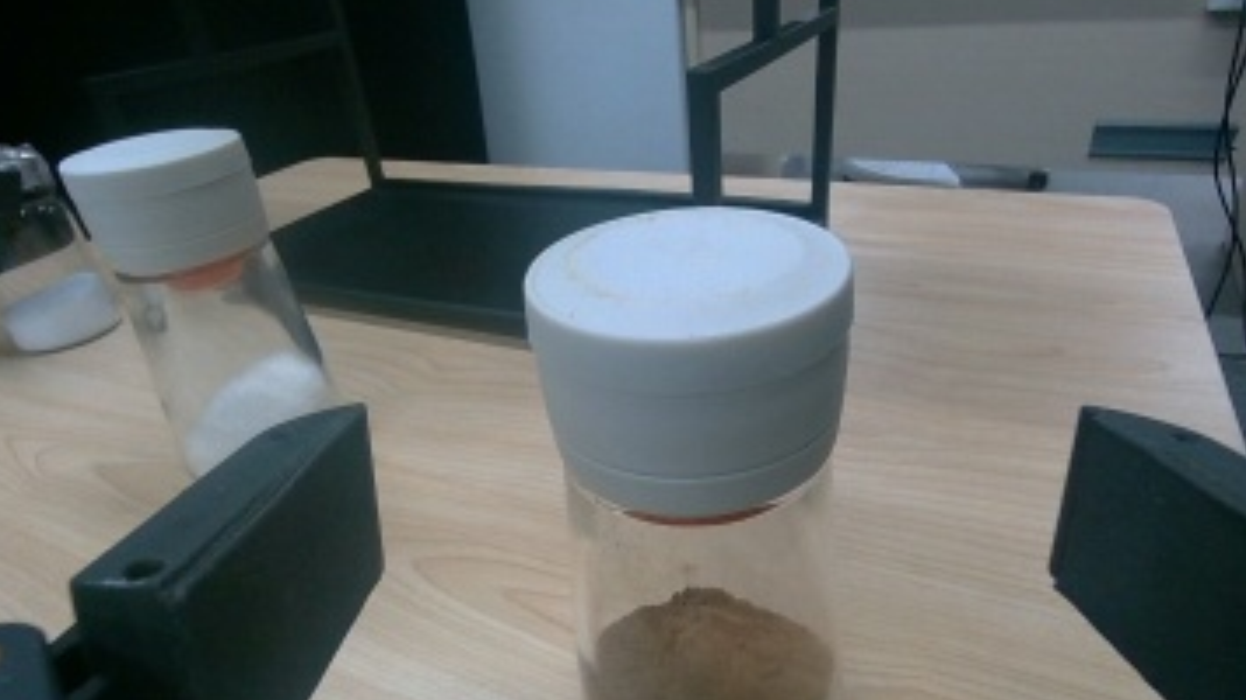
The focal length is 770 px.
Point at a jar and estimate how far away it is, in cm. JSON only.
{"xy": [197, 299], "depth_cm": 29.6}
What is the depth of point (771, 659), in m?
0.169
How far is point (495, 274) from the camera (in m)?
0.527
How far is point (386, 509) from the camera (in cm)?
33.8
